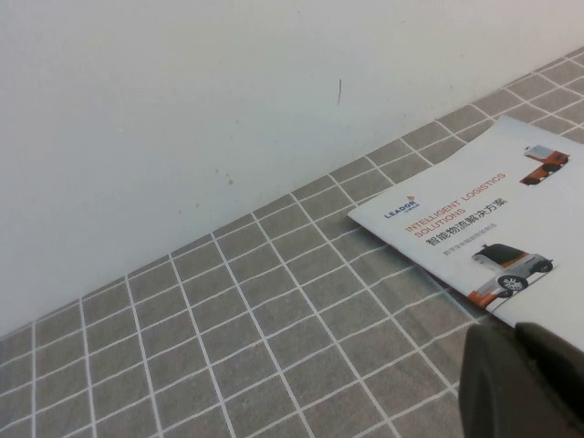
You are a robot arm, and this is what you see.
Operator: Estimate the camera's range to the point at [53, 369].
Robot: 19.9in
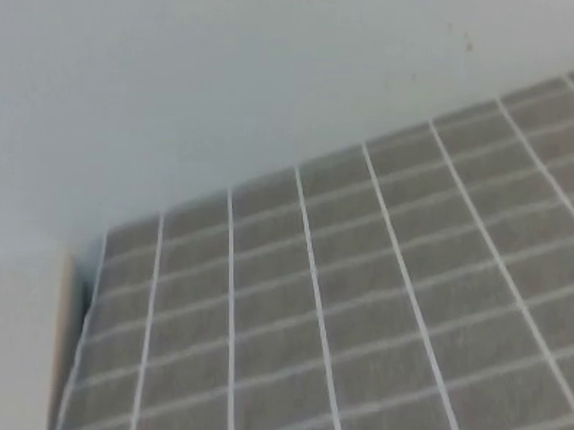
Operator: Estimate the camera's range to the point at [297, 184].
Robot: 23.7in
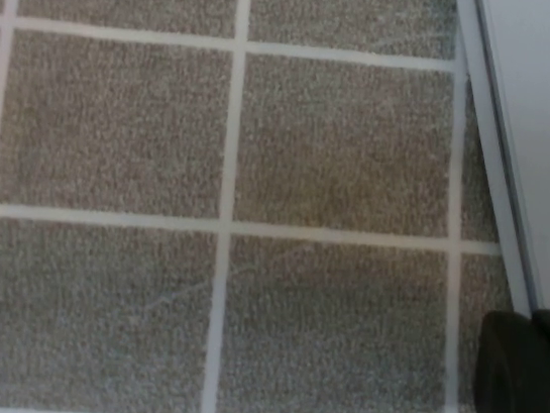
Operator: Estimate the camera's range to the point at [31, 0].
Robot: 5.8in
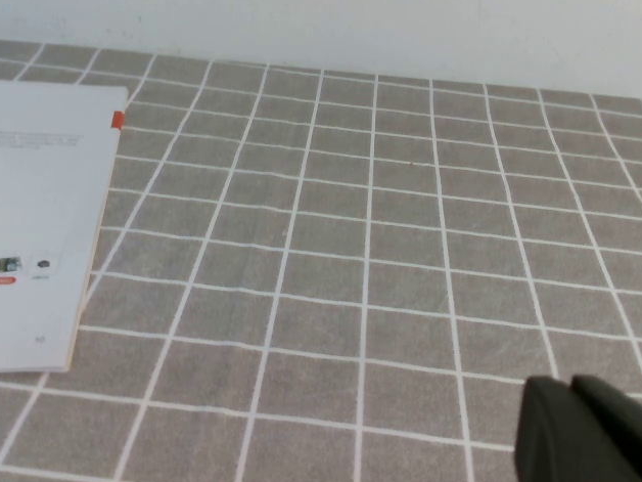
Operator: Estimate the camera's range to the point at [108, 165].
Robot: 16.8in
